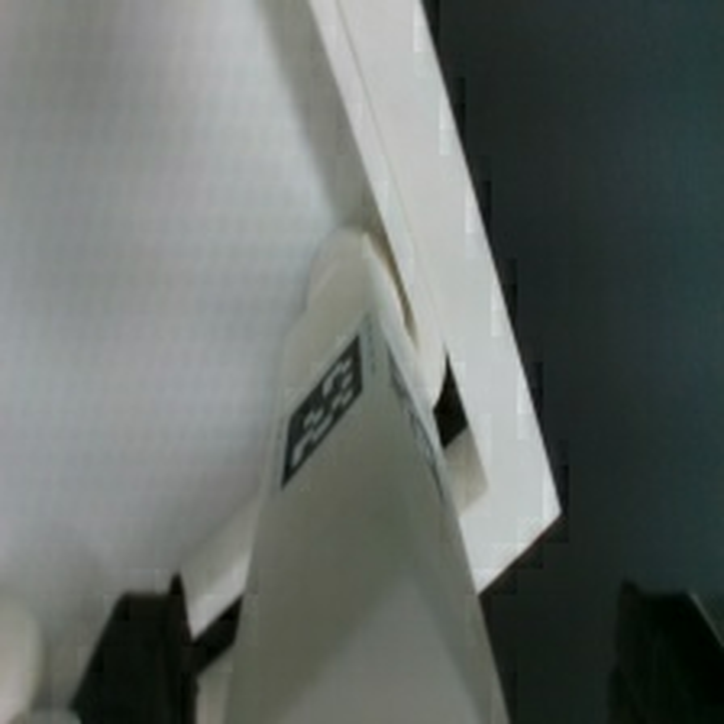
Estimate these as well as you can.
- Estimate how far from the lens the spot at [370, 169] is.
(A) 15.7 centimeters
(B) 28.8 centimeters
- A
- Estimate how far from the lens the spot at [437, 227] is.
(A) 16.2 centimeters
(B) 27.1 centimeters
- A
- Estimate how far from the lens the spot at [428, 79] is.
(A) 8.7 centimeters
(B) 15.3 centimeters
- B
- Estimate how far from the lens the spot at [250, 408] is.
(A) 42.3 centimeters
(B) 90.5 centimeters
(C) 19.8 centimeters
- C
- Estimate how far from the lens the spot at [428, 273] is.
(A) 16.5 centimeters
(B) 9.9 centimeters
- A
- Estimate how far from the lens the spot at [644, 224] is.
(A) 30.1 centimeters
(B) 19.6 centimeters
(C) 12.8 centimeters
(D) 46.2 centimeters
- B
